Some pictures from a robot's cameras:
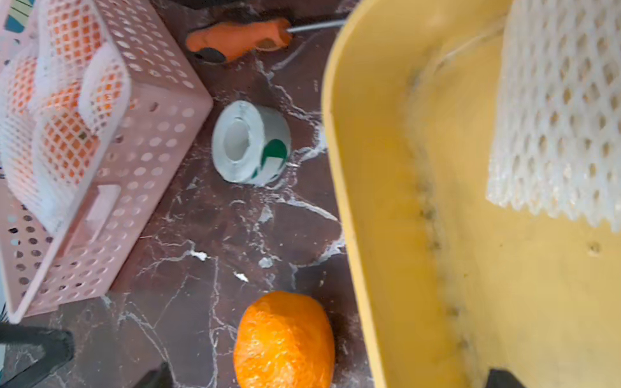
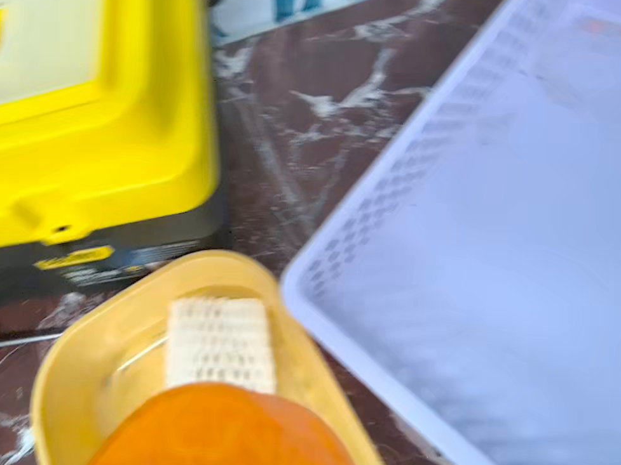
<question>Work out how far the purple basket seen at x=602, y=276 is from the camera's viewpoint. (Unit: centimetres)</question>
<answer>30.9 centimetres</answer>
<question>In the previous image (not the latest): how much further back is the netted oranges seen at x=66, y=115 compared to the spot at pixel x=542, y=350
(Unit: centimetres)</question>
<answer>22.1 centimetres</answer>
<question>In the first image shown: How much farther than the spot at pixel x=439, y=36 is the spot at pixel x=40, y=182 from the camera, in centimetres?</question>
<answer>19.8 centimetres</answer>
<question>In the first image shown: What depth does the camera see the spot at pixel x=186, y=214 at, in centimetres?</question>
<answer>37.9 centimetres</answer>
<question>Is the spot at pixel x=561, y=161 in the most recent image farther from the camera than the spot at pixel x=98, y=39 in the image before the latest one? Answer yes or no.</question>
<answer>no</answer>
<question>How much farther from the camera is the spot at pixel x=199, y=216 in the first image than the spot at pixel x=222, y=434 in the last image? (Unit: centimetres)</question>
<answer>29.8 centimetres</answer>
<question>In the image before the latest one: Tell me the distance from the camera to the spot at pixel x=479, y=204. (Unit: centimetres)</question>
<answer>21.4 centimetres</answer>
